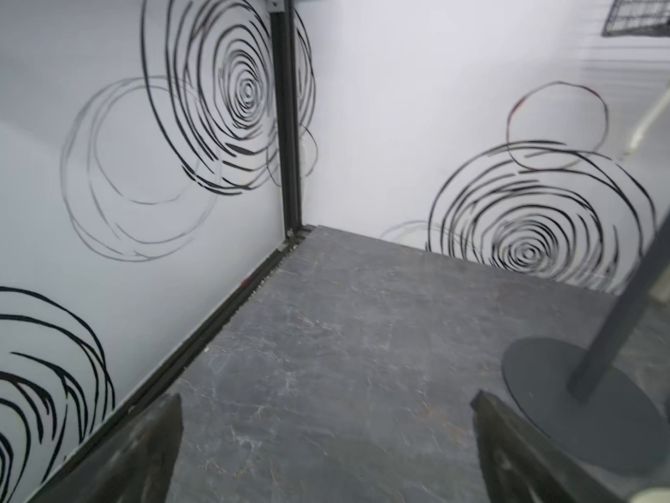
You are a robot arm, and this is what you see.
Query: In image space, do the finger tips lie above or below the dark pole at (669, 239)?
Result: Below.
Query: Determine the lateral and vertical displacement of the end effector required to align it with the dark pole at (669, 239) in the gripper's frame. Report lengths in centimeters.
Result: 26.0 cm to the right / 2.3 cm down.
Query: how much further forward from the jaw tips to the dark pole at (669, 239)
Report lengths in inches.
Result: Around 5.6 in.
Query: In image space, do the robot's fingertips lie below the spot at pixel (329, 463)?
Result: No.
